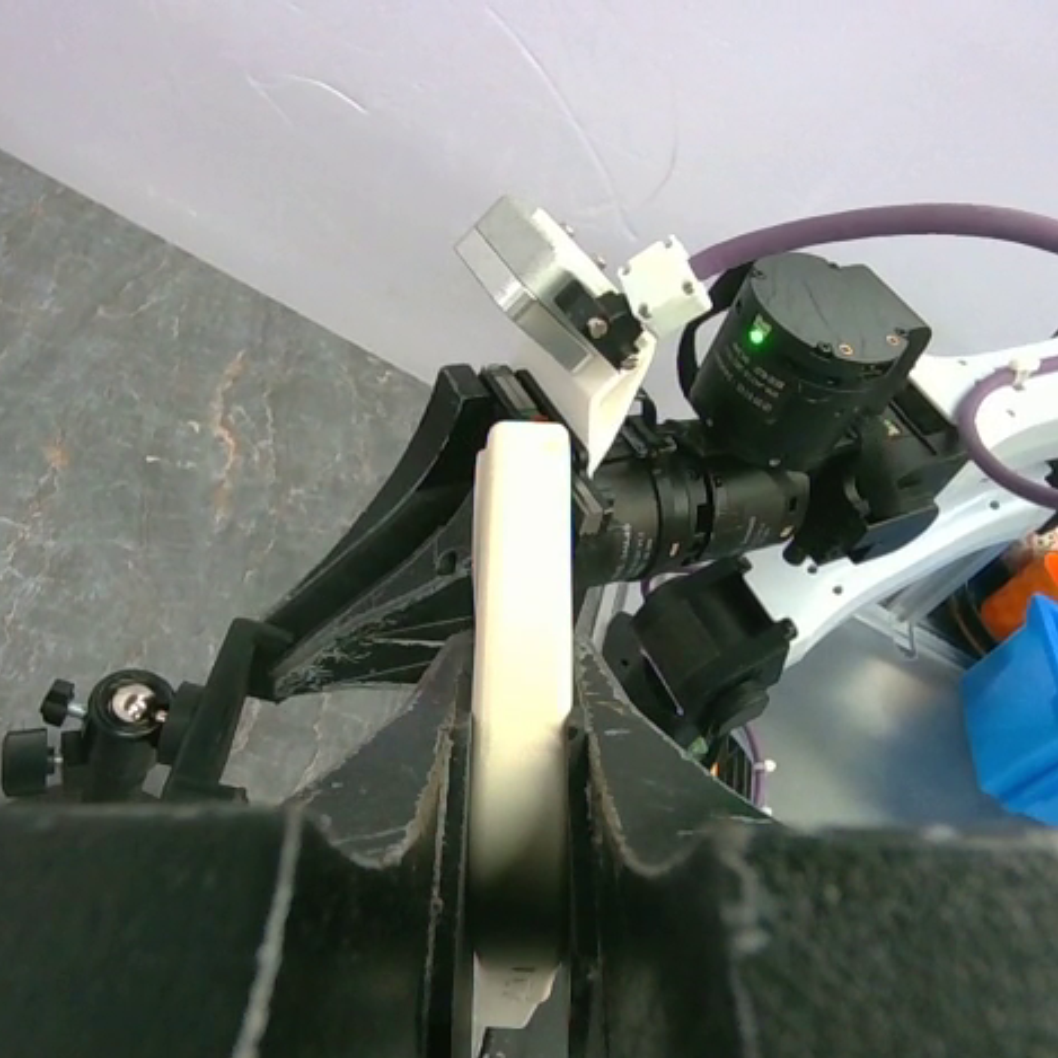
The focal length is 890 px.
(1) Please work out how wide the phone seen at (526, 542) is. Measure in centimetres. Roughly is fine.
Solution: Approximately 1 cm.
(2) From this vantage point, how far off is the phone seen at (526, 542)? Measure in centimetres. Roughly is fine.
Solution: 11 cm or so.
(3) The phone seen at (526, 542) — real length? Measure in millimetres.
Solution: Approximately 77 mm.
